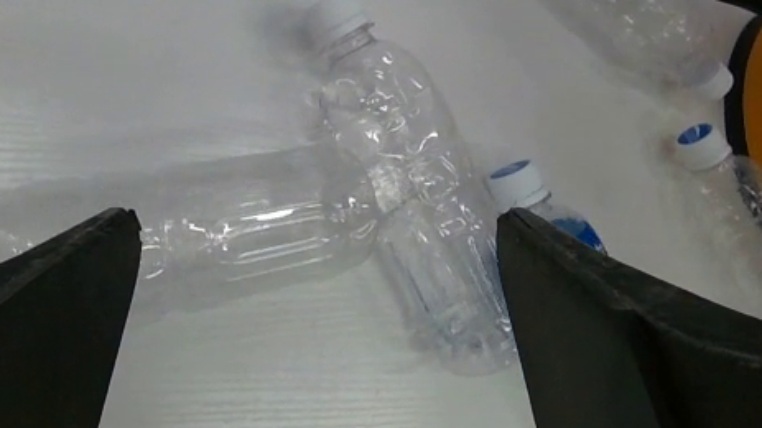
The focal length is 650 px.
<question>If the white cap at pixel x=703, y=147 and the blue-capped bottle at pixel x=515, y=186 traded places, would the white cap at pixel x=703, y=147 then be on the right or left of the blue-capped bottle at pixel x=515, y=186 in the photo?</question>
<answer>left</answer>
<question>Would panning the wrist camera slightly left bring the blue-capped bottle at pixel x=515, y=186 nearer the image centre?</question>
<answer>no</answer>
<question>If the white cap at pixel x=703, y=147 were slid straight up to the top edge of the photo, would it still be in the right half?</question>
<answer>yes</answer>
